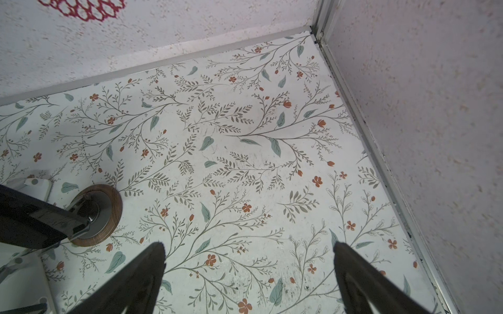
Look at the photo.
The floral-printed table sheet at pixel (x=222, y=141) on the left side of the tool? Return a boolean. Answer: true
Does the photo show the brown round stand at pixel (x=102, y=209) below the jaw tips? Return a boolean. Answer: false
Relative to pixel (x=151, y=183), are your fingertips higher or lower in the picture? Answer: lower
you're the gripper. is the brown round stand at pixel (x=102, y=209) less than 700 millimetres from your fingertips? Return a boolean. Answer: true
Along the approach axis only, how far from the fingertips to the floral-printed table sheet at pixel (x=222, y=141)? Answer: about 24.4 centimetres
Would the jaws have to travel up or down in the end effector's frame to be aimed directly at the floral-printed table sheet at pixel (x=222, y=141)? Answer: down
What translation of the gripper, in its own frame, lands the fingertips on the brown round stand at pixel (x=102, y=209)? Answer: 24.1 centimetres left, 12.3 centimetres down, 16.0 centimetres forward
